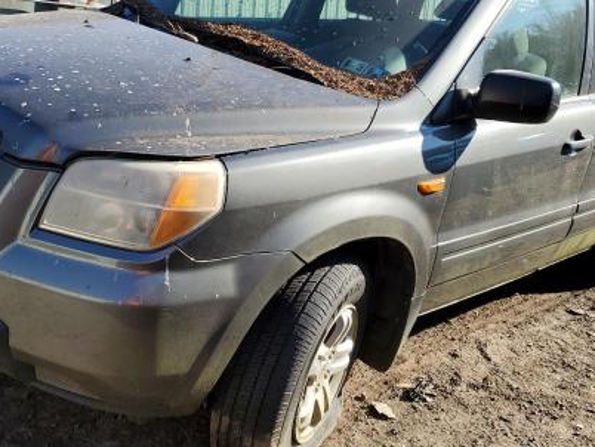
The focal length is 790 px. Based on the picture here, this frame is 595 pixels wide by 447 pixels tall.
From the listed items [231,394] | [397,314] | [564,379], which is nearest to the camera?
[231,394]

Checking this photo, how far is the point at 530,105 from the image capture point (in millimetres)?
2701

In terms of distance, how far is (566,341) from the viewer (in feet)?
13.6

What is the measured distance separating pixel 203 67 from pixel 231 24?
0.67 m

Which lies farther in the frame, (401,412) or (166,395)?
(401,412)

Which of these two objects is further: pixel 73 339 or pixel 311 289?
pixel 311 289

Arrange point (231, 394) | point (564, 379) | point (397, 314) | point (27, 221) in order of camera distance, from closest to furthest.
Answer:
point (27, 221)
point (231, 394)
point (397, 314)
point (564, 379)

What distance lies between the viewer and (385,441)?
9.97 feet

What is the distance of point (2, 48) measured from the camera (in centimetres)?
257

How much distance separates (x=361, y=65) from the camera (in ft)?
9.48

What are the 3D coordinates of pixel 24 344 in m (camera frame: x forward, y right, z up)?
(2.09, -0.73, -0.32)

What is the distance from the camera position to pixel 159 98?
227cm

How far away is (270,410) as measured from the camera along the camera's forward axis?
2408mm

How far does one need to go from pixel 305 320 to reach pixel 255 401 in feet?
0.95

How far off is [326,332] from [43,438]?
41.1 inches

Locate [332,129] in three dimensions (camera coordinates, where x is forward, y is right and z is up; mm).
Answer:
(2470, 108, 295)

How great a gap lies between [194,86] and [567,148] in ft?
5.90

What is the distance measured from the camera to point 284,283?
2334 mm

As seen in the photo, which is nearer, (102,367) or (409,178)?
(102,367)

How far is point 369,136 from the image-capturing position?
8.32ft

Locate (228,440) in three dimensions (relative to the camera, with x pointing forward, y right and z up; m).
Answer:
(2.49, -0.22, -0.68)

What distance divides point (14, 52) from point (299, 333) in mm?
1299

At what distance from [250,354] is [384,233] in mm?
602
